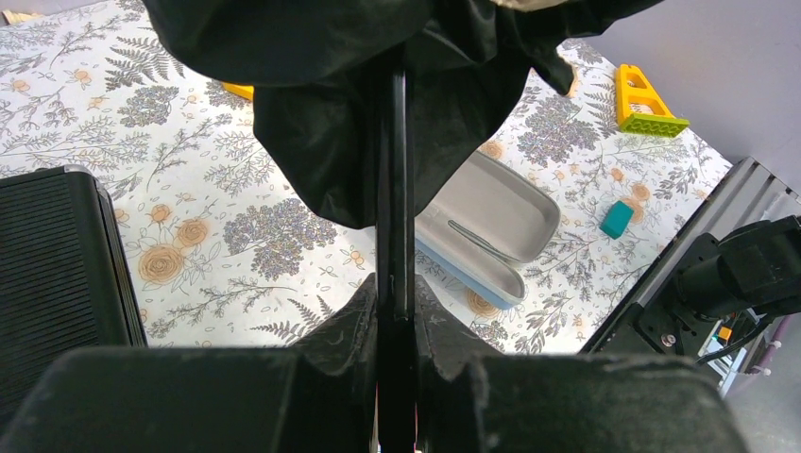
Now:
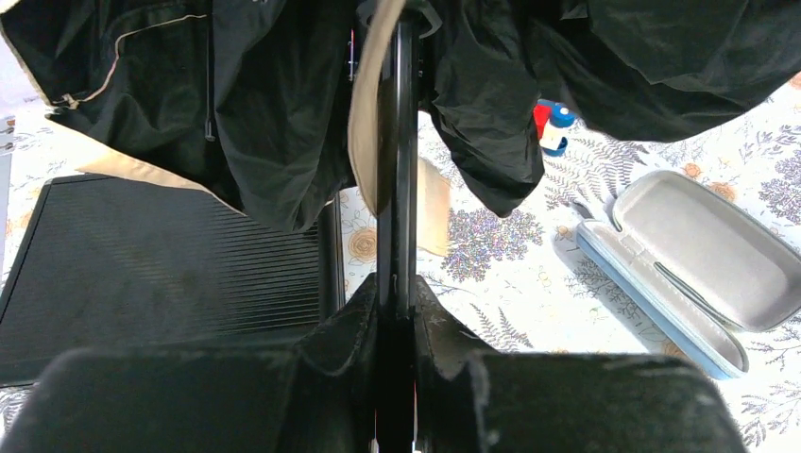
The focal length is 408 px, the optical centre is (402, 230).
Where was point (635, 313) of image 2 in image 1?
[439, 270]
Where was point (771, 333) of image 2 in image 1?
[538, 259]
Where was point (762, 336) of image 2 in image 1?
[533, 263]
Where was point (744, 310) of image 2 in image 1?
[518, 246]
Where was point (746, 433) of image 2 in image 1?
[531, 344]
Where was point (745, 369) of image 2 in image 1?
[523, 294]
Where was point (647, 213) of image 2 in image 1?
hidden
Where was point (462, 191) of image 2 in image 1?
[261, 185]
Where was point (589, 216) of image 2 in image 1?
hidden
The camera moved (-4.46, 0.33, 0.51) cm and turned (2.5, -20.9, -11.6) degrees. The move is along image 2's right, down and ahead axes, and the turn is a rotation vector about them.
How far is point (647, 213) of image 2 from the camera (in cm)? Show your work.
Same point in image 1: hidden, so can't triangulate
Depth ≈ 43.0 cm
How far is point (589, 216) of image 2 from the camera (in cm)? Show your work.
Same point in image 1: hidden, so can't triangulate
Depth ≈ 44.7 cm
